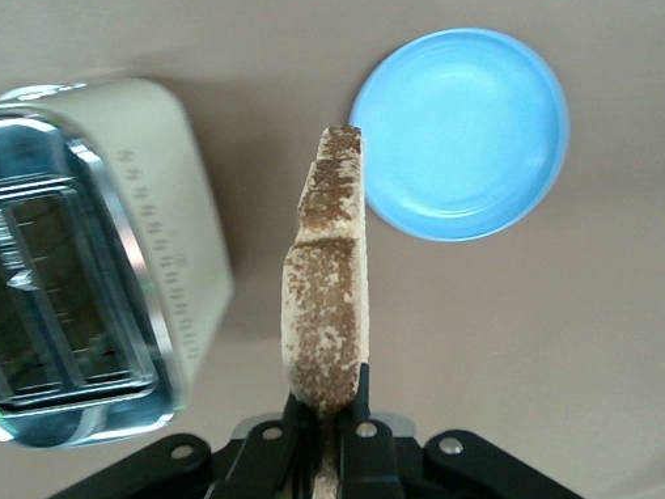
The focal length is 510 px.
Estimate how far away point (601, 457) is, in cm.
62.9
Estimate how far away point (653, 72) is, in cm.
47.5
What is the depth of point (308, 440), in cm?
13.0
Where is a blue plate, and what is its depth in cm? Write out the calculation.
Location: (461, 113)
Edges: (440, 31), (485, 235)
Apparent size = √((485 − 440)² + (235 − 31)²) = 209 px
Real size ≈ 20.0 cm
Distance from the camera = focal length × real size / apparent size = 510 × 20.0 / 209 = 48.8 cm
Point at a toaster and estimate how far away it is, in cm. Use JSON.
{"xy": [89, 280], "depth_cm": 33.5}
